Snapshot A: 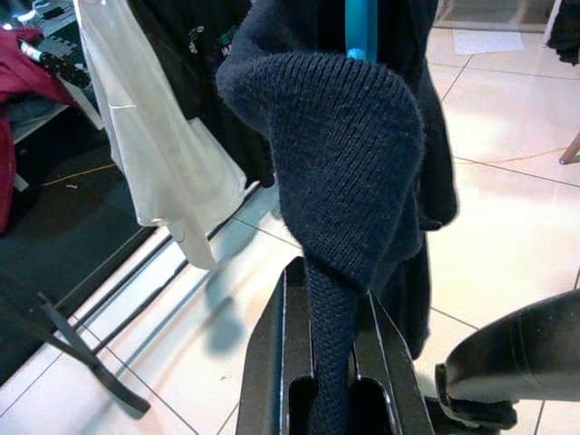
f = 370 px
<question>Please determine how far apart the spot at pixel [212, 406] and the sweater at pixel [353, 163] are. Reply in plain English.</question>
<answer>Straight line: 94.0 cm.</answer>
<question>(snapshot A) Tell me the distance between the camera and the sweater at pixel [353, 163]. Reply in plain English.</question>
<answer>Depth: 6.7 cm.</answer>
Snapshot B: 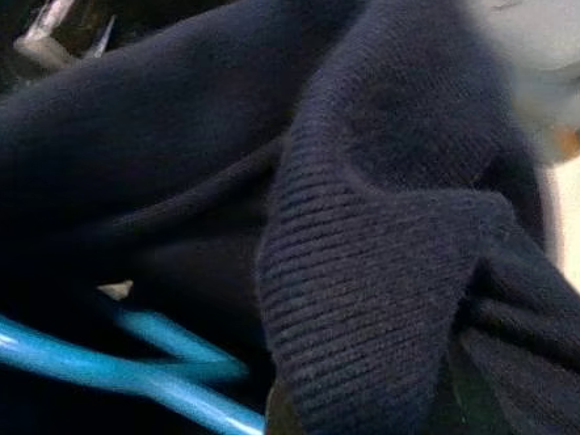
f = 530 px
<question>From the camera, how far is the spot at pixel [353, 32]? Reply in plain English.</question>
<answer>Around 8.1 cm.</answer>
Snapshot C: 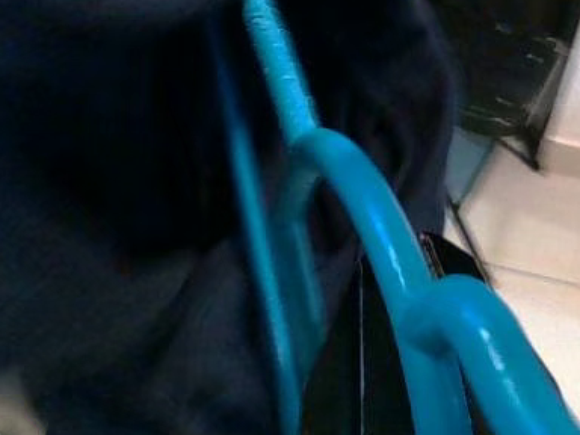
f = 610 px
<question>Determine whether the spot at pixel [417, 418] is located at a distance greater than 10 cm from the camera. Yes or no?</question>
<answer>No</answer>
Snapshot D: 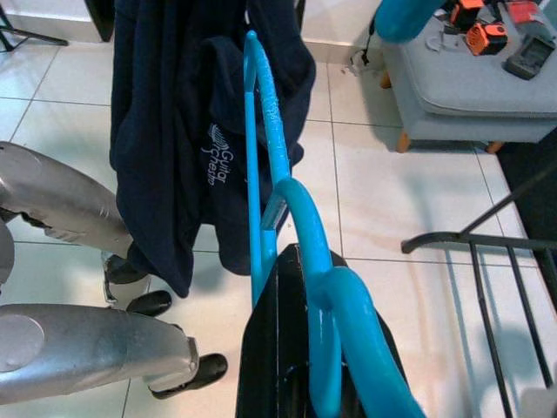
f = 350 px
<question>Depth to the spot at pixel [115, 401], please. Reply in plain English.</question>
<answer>80.7 cm from the camera.</answer>
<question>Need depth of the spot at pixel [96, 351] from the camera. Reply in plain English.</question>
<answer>Estimated at 37.8 cm.</answer>
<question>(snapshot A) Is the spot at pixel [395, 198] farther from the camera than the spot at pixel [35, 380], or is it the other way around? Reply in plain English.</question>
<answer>It's the spot at pixel [35, 380].</answer>
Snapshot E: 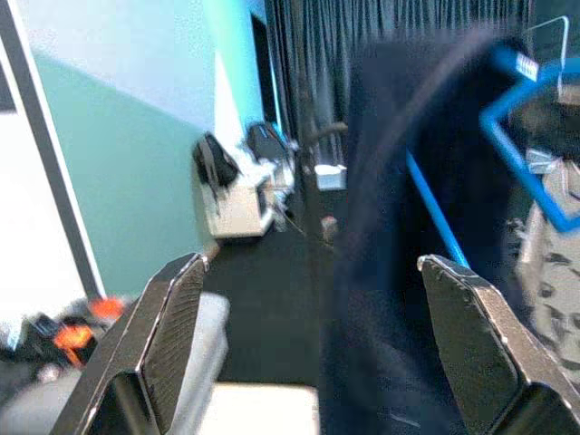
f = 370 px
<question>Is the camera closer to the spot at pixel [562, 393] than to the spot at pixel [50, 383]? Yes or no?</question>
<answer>Yes</answer>
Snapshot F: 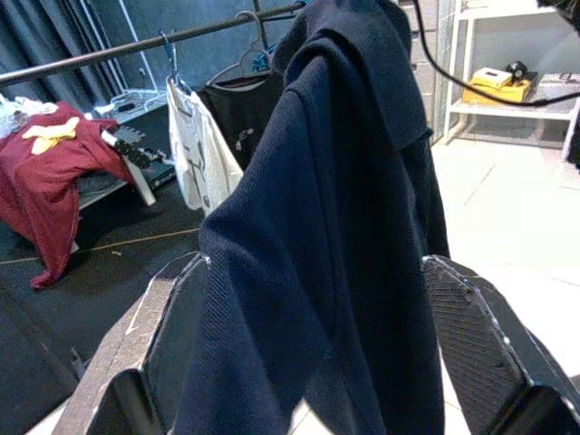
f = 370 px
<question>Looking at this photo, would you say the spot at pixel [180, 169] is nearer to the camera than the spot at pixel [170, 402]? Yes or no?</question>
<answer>No</answer>
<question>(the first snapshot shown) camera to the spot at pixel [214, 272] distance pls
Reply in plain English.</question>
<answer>109.4 cm from the camera.</answer>
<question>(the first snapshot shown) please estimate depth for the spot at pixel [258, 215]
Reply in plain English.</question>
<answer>Roughly 121.0 cm from the viewpoint.</answer>
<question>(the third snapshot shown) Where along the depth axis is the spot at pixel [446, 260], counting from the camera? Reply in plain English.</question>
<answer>Maybe 8.8 cm.</answer>
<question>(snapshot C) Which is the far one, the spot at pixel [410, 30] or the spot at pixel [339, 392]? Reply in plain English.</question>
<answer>The farther one is the spot at pixel [410, 30].</answer>
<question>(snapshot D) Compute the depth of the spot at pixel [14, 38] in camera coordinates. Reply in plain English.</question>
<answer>The depth is 132.3 cm.</answer>
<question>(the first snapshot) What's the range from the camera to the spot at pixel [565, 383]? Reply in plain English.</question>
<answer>It's 33.4 cm away.</answer>
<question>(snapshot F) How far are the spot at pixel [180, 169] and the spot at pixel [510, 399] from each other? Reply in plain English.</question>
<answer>Around 95.0 cm, point to point.</answer>
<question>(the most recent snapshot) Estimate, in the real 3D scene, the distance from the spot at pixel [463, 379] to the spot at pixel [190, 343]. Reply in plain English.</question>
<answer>About 6.5 cm apart.</answer>
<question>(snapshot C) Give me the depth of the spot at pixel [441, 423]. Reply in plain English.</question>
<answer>Maybe 6.5 cm.</answer>
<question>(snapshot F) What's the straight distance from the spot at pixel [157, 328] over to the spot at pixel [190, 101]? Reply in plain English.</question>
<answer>About 87.6 cm apart.</answer>
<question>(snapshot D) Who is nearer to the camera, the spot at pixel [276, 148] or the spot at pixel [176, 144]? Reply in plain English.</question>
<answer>Should be the spot at pixel [276, 148].</answer>
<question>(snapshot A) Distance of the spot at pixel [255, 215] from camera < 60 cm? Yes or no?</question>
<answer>No</answer>
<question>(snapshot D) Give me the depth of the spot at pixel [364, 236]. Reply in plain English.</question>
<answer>About 106.7 cm.</answer>
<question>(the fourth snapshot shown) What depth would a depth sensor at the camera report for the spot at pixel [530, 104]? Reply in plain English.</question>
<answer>I'd say 95.6 cm.</answer>
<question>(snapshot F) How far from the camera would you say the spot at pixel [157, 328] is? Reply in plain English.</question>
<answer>I'd say 7.4 cm.</answer>
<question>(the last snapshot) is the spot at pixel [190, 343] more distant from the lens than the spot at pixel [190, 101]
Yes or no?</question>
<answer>No</answer>
